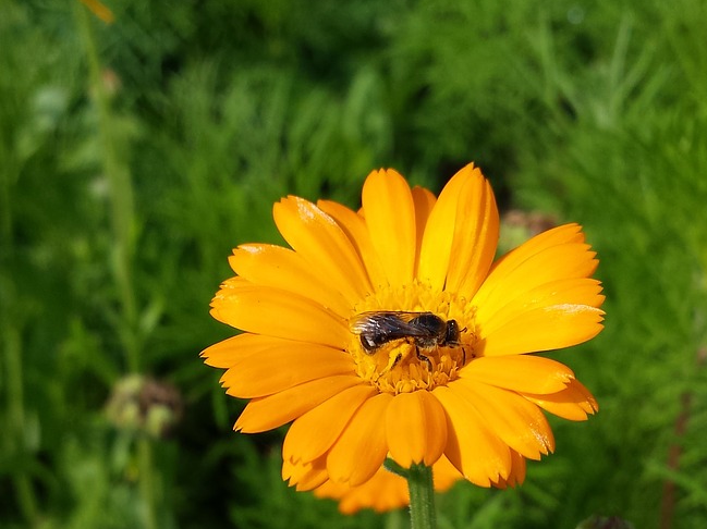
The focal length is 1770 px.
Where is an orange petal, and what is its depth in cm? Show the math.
Location: (277, 312)
Opposite edges: (214, 296), (346, 332)
Apparent size = √((346 - 214)² + (332 - 296)²) = 137 px
Real size ≈ 1.8 cm
Distance = focal length · real size / apparent size = 1770 · 1.8 / 137 = 23.3 cm
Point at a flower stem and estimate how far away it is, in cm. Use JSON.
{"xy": [133, 337], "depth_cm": 37.6}
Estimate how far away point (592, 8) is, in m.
0.491
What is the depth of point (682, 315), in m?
0.359
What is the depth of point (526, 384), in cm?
21.3
